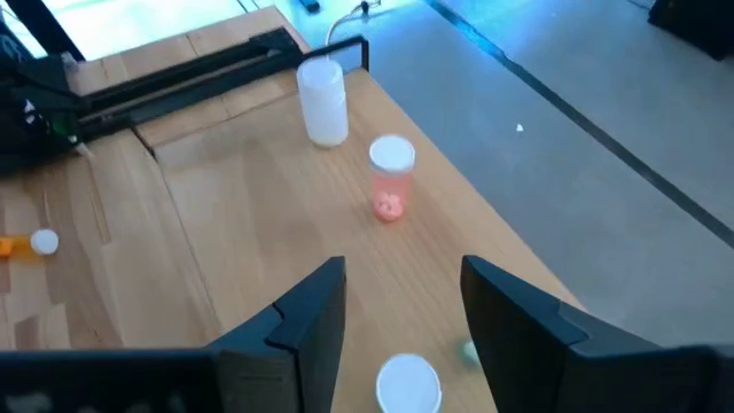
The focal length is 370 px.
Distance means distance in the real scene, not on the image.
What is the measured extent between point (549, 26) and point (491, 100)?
0.76 meters

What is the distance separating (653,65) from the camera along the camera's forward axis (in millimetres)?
1933

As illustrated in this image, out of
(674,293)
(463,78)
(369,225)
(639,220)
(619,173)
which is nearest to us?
(369,225)

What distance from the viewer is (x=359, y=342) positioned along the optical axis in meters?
0.22

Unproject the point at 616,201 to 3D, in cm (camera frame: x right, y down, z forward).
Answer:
(96.1, -2.0, 146.8)

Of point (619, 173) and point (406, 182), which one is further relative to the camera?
point (619, 173)

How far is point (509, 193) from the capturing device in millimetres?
1483

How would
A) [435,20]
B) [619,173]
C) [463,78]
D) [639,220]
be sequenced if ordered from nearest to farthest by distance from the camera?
[639,220] < [619,173] < [463,78] < [435,20]

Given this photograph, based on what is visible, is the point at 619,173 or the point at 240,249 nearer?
the point at 240,249

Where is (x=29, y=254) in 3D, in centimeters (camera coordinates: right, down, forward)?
(-38.3, 5.3, 40.5)

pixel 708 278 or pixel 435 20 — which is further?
pixel 435 20

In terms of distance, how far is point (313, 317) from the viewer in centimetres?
6.8

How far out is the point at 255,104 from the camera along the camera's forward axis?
540 mm

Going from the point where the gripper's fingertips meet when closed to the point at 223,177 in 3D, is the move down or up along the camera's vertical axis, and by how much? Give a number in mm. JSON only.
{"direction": "up", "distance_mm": 41}

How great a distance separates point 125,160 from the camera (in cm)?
48.1

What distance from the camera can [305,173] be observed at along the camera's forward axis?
0.29 m

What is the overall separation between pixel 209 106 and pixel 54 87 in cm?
18.4

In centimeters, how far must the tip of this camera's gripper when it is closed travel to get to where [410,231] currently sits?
15.5

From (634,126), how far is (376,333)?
6.378 ft

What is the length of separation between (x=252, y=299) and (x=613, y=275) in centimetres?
141.8

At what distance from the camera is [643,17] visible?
2.17m

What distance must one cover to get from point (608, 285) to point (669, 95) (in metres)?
1.17

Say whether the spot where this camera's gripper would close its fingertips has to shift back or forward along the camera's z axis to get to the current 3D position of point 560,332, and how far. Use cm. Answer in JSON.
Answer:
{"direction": "back", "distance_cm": 4.6}

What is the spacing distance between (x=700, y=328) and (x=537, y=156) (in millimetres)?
814

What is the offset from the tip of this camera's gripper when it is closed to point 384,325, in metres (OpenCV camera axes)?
(-0.005, 0.054, 0.118)

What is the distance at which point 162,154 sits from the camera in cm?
29.4

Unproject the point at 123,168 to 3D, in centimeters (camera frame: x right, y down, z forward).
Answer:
(-32.5, -4.9, 47.3)
